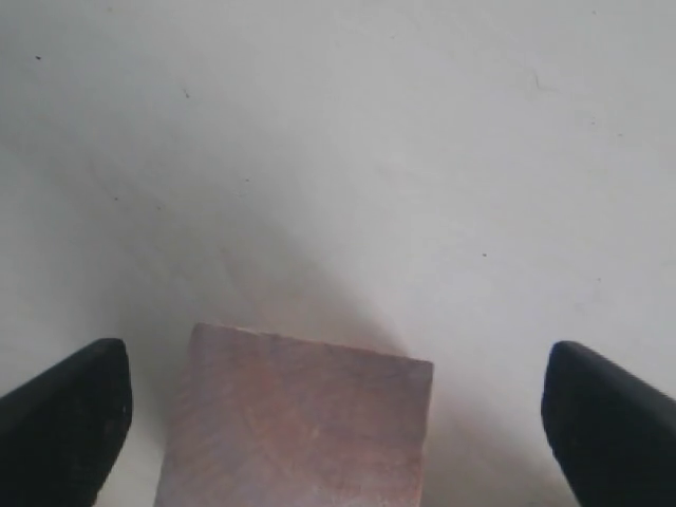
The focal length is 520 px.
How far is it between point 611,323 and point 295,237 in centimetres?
11.2

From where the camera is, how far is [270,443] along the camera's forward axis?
4.52 inches

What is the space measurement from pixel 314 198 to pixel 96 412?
0.388 ft

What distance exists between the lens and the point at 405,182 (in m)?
0.192

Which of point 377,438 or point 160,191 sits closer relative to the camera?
point 377,438

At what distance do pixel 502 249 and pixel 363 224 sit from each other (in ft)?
0.163

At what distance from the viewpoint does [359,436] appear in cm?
11.3

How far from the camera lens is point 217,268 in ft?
0.631

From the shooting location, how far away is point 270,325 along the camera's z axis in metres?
0.186

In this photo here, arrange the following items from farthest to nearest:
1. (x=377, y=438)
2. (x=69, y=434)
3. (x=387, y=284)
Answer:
(x=387, y=284) > (x=377, y=438) > (x=69, y=434)

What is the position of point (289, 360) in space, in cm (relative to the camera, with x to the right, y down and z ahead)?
(-1.1, 3.0, 12.1)

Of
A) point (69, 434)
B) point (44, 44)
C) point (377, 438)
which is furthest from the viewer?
point (44, 44)

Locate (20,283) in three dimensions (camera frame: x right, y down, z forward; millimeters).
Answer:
(-119, 19, 198)

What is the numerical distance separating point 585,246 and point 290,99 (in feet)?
0.396

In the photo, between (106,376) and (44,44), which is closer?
(106,376)

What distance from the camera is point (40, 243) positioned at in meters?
0.201

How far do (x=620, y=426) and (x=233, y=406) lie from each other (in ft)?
0.255

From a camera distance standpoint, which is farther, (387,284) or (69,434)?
(387,284)

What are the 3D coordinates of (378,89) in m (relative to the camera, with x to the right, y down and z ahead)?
(0.016, -0.056, 0.201)

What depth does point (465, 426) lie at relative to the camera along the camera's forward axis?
173mm

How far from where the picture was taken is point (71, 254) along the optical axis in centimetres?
19.9

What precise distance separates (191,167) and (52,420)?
0.443 feet

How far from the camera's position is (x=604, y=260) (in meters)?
0.180
